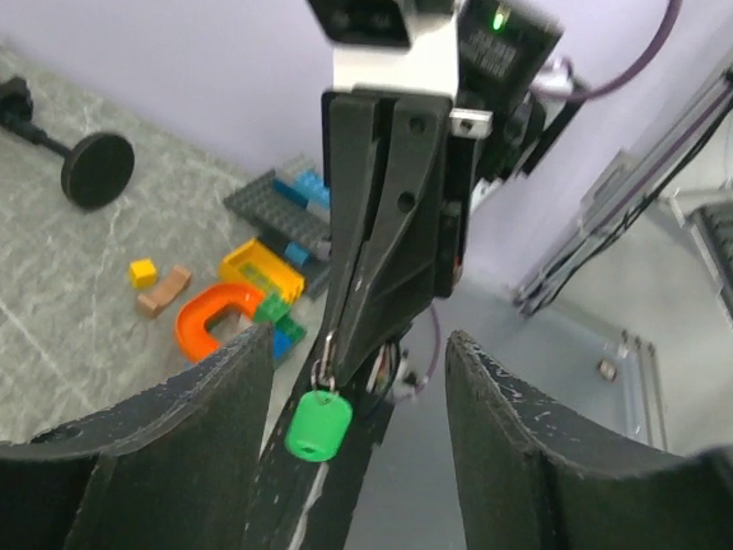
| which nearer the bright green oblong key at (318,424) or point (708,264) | bright green oblong key at (318,424) |
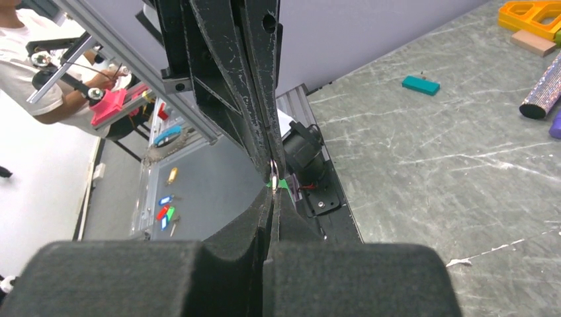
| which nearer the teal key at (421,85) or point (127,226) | teal key at (421,85) |
